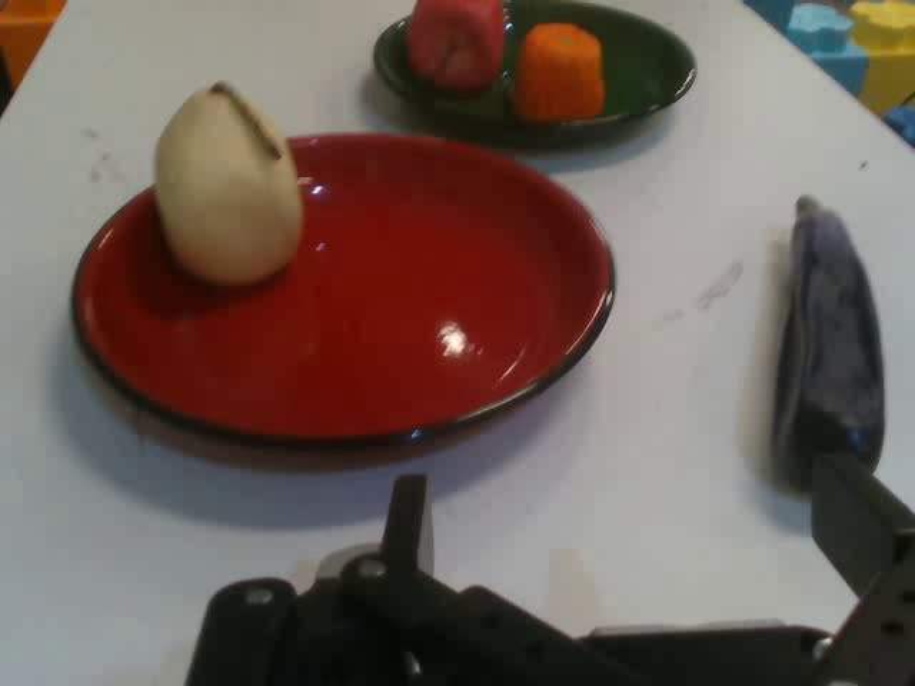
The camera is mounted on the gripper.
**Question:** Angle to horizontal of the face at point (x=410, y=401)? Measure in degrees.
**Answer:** 2 deg

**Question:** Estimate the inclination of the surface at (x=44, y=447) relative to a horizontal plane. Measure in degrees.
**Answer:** 0 deg

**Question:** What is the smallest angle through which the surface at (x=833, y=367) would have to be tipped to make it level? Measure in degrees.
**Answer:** 3 deg

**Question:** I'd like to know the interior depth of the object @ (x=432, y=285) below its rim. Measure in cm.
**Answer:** 3.6 centimetres

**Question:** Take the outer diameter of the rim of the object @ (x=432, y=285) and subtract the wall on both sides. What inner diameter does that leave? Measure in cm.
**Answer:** 22.9 centimetres

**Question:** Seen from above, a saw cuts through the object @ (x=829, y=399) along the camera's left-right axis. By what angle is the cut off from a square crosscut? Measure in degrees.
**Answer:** 17 deg

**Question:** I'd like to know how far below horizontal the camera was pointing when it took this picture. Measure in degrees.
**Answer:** 40 deg

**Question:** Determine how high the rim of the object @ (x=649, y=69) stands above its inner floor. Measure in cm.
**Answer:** 3.0 centimetres

